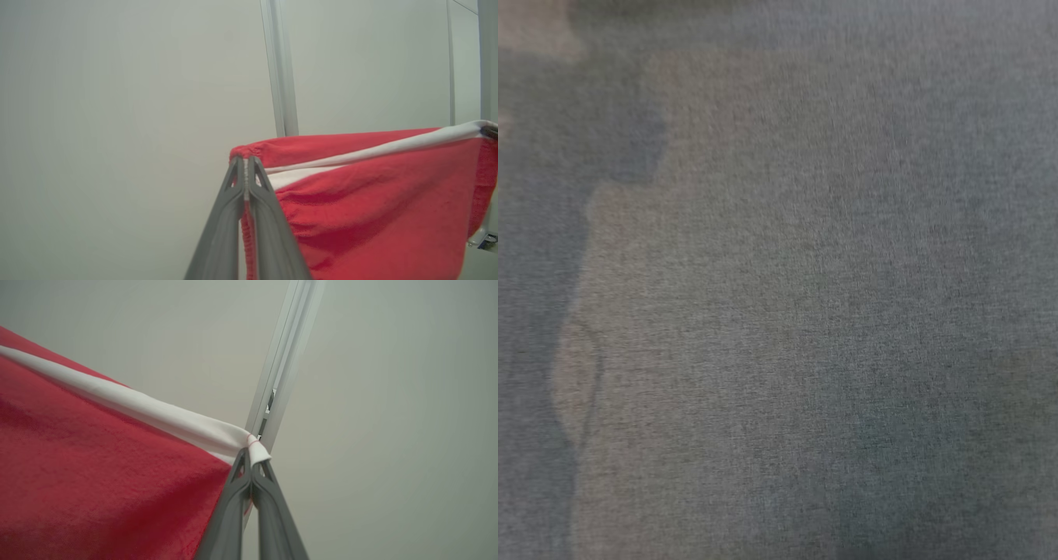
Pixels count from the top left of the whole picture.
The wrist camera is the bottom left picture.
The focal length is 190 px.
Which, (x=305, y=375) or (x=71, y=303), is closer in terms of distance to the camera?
(x=305, y=375)

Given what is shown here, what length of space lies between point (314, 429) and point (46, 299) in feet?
2.699

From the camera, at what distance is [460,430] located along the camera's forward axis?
0.379 metres

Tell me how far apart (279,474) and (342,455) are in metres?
0.146

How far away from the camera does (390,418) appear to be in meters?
0.405

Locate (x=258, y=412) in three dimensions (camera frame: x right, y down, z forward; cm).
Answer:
(2.4, -5.3, 45.3)

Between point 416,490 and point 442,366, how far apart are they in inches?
10.42

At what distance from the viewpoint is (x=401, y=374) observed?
1.291 feet

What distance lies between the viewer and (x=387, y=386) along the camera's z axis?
401 millimetres

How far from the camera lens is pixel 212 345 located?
45.6 centimetres

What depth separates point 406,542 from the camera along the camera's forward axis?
41.0cm

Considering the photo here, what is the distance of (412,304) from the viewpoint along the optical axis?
0.375 m

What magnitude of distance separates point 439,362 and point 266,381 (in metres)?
0.357

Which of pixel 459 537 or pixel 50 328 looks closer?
pixel 459 537

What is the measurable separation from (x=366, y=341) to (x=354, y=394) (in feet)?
0.366

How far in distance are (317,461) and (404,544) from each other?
26.6 centimetres

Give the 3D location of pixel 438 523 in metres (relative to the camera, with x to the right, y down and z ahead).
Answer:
(0.410, 0.191, 0.397)

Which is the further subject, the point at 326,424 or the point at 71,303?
the point at 71,303

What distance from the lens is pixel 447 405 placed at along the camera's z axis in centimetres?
38.0

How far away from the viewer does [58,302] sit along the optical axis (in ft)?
1.658

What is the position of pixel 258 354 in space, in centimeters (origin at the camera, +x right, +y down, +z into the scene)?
(2.3, -18.6, 44.3)
